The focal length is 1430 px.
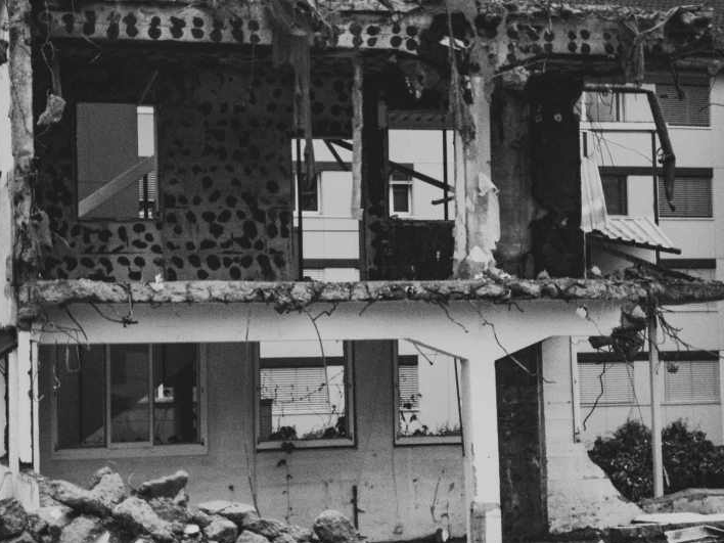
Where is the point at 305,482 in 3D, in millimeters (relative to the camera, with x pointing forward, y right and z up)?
(19038, -755, -2802)

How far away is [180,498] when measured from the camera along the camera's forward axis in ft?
47.1

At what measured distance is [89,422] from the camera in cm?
1880

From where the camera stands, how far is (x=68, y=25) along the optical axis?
52.7ft

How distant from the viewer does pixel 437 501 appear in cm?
1934

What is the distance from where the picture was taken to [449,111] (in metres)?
18.8

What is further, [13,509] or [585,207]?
[585,207]

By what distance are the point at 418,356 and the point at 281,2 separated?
21.6 feet

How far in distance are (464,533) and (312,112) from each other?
6.06m

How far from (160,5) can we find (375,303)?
4154mm

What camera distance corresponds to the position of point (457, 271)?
1671 centimetres

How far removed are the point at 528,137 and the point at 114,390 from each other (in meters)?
6.57

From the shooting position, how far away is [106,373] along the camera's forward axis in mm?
18860

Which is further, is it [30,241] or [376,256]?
[376,256]

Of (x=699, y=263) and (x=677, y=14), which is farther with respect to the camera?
(x=699, y=263)

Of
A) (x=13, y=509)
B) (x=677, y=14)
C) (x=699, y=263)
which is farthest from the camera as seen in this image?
(x=699, y=263)

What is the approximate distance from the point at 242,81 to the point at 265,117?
1.85 ft

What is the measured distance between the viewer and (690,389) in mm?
36618

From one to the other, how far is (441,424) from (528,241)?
2828 mm

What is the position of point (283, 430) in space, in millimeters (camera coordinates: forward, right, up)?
(19414, -1061, -2150)

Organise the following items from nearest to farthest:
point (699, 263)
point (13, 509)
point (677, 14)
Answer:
point (13, 509) < point (677, 14) < point (699, 263)

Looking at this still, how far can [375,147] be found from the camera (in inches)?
764

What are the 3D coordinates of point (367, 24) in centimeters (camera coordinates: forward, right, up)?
(1669, 7, 288)
